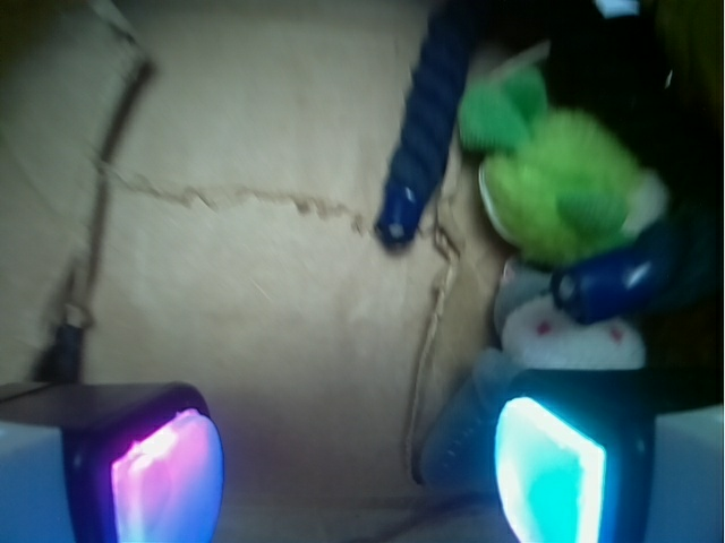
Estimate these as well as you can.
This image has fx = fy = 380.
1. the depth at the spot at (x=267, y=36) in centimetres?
11.7 centimetres
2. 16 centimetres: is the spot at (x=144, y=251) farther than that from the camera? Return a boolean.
False
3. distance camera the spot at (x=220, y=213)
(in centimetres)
11.1 centimetres
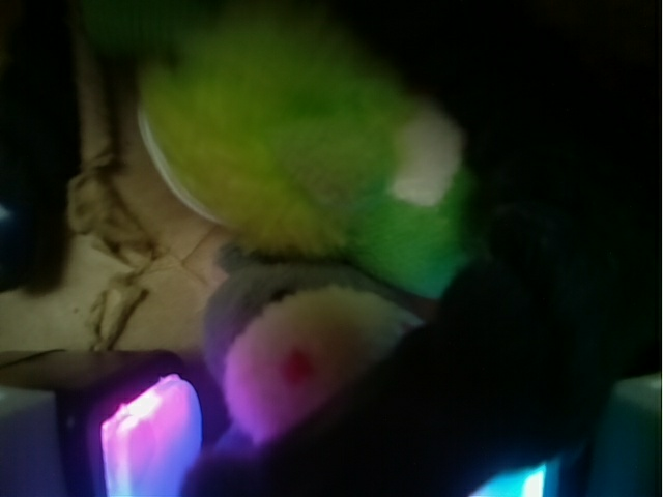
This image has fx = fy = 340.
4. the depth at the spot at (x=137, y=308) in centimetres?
6.1 centimetres
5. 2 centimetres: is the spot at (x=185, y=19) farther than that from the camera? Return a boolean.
True
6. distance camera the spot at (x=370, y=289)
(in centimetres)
5.2 centimetres
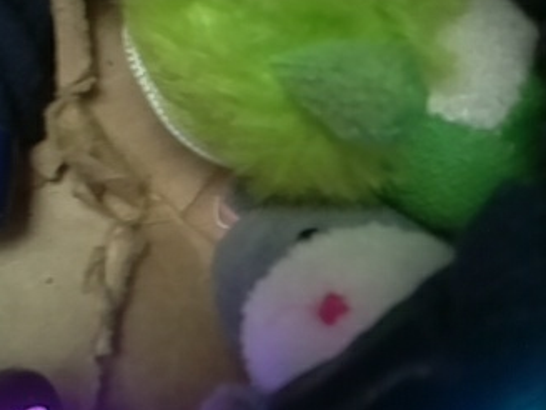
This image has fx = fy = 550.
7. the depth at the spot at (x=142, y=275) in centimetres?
8.0 centimetres
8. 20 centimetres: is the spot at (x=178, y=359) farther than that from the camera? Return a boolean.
False
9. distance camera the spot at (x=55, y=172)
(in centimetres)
7.7 centimetres
